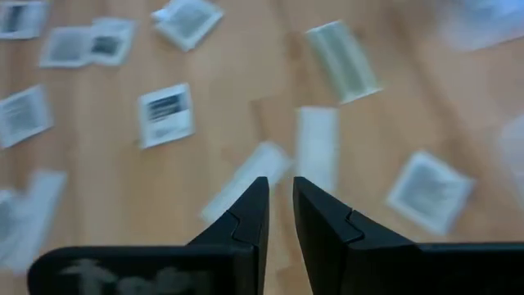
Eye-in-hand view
> So how far away from us is the white strip at x=317, y=140 in this picture?
Roughly 24.5 centimeters.
> width of the white printed packet at x=164, y=105?
Roughly 5.4 centimeters.
